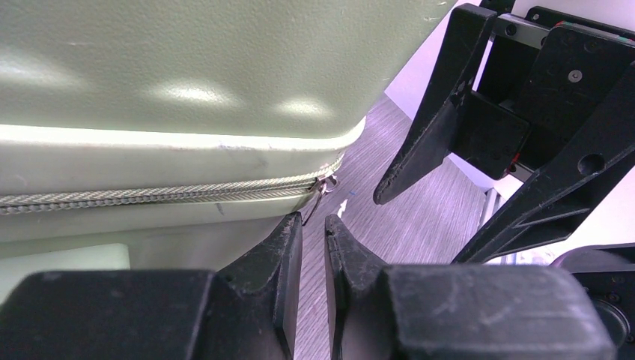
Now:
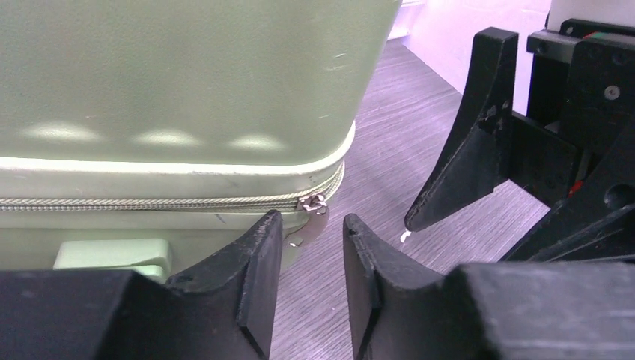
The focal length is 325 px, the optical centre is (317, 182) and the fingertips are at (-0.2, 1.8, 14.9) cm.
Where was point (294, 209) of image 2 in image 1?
[309, 190]
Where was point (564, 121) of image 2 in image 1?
[520, 100]
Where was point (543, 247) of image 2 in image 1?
[525, 211]
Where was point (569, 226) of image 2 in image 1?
[547, 191]
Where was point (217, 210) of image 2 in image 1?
[224, 198]
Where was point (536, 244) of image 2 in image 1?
[519, 209]
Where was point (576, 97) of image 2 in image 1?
[539, 79]
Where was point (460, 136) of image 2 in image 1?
[431, 109]
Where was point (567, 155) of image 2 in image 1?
[519, 130]
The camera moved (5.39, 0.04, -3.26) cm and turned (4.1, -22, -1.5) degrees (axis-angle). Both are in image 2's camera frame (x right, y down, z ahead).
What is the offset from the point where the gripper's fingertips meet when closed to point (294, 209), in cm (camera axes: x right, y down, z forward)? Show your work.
In image 1: (309, 190)
Lens distortion: small
Corrected for the turn = (309, 190) rotated by (-4.1, 22, 1.5) degrees = (439, 216)
Shift in x = 439 - 294 = 145 px
Pixels from centre = 439 - 317 = 122 px
Depth = (focal length * move right - pixels from centre * move ahead) / shift = (325 * 5.39 - 122 * (-3.26)) / 145 = (1751.75 - (-397.72)) / 145 = 2149.47 / 145 = 14.8 cm
Right of the camera = (x - centre x) * depth / focal length = (294 - 317) * 14.8 / 325 = -1.0 cm
Down from the camera = (y - centre y) * depth / focal length = (209 - 182) * 14.8 / 325 = 1.2 cm
From the fingertips = (right, down, depth) - fingertips = (-1.0, 1.2, 14.8) - (-0.2, 1.8, 14.9) = (-0.8, -0.6, -0.1) cm
Between the fingers? yes
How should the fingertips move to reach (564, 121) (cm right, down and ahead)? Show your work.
In image 1: (520, 100)
Lens distortion: small
Corrected for the turn = (520, 100) rotated by (-4.1, 22, 1.5) degrees = (759, 104)
Shift in x = 759 - 564 = 195 px
Pixels from centre = 759 - 317 = 442 px
Depth = (focal length * move right - pixels from centre * move ahead) / shift = (325 * 5.39 - 442 * (-3.26)) / 195 = (1751.75 - (-1440.92)) / 195 = 3192.67 / 195 = 16.4 cm
Right of the camera: about 12.7 cm
Down from the camera: about -3.1 cm
From the fingertips = (right, down, depth) - fingertips = (12.7, -3.1, 16.4) - (-0.2, 1.8, 14.9) = (12.9, -4.9, 1.5) cm
Between the fingers? no
